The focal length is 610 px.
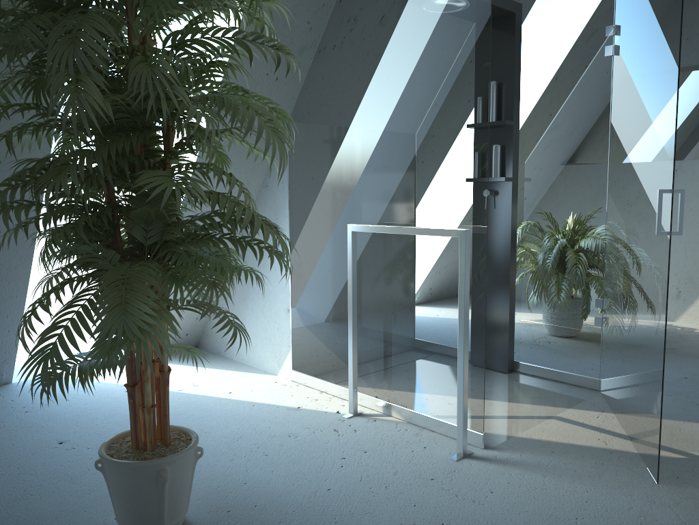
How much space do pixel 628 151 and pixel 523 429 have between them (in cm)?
125

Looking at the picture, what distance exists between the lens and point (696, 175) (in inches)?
176

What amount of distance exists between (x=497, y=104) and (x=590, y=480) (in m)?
1.99

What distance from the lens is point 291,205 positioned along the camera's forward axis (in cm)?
313

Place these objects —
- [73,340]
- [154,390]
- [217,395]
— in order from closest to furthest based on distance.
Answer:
[73,340] → [154,390] → [217,395]

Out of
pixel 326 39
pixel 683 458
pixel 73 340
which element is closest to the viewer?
pixel 73 340

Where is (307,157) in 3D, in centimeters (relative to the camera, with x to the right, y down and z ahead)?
(-21, -52, 301)

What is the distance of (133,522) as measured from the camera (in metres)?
1.73

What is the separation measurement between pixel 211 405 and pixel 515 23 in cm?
247

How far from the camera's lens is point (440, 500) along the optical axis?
6.48 ft

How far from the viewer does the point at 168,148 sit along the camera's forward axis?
5.61ft

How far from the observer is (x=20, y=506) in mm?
1952

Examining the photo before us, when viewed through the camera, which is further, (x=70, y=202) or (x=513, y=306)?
(x=513, y=306)

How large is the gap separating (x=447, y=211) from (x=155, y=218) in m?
1.19

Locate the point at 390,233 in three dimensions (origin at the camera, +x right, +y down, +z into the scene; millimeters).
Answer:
(168, -118, 2460)

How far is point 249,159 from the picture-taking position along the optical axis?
3.13 m

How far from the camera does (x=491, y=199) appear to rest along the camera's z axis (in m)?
3.35

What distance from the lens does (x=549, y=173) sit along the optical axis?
10.3 feet

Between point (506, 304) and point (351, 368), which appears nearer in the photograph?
point (351, 368)

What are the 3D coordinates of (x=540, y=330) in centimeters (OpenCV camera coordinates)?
(103, 37, 326)

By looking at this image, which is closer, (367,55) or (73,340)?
(73,340)

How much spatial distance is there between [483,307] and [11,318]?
7.39ft

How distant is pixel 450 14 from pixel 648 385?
156cm
